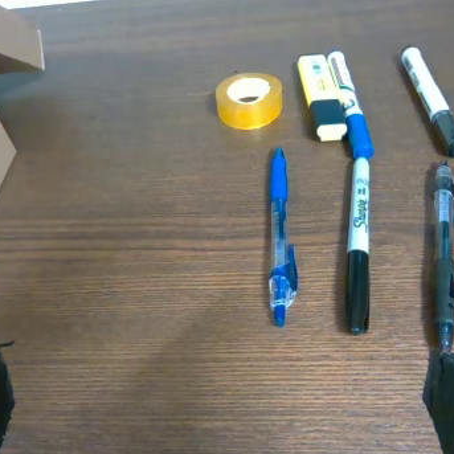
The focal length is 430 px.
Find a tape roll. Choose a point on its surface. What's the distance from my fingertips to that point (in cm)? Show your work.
Where the fingertips would meet: at (221, 373), depth ≈ 9.5 cm
Tape roll: at (248, 93), depth ≈ 35.6 cm
Ahead = object depth - fingertip depth = 35.6 - 9.5 = 26.1 cm
Right of the fingertips ≈ 2.1 cm
Down from the fingertips ≈ -13.6 cm
Distance = √(ahead² + right² + down²) = √(26.1² + 2.1² + (-13.6)²) = 29.5 cm
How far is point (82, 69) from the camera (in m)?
0.440
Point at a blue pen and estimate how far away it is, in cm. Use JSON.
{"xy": [283, 262], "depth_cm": 25.2}
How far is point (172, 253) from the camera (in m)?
0.273
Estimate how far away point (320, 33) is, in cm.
44.7
